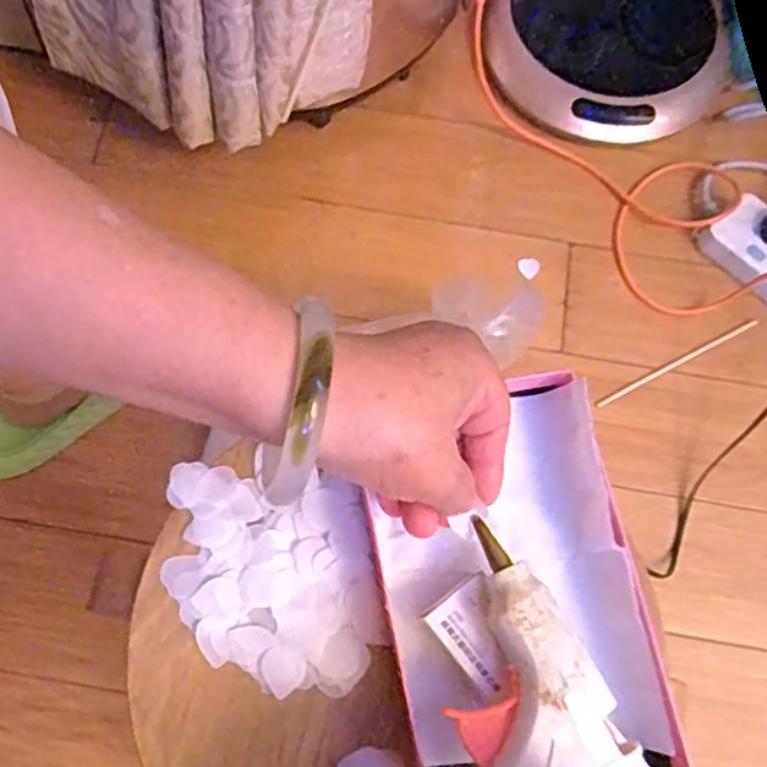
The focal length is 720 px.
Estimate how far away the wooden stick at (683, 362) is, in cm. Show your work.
Edges: (595, 406), (758, 321)
Actual size ~ 18.3 cm
Size in pixels = sqrt((758 - 595)**2 + (406 - 321)**2) = 184 px
Depth = focal length * actual size / size in pixels = 720 * 18.3 / 184 = 71.6 cm
